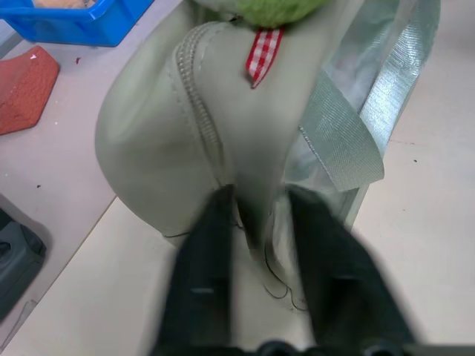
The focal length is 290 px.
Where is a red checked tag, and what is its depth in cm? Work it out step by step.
Position in the image: (266, 44)
Edge pixels: (252, 83), (271, 30)
Size in the image = sqrt((271 - 252)^2 + (83 - 30)^2) = 56 px
Actual size ≈ 1.6 cm
Distance = focal length * actual size / size in the image = 290 * 1.6 / 56 = 8.3 cm
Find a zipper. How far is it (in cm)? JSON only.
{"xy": [211, 142], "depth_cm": 9.9}
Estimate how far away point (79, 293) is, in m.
0.235
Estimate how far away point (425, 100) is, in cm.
23.9
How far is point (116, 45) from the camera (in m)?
0.411
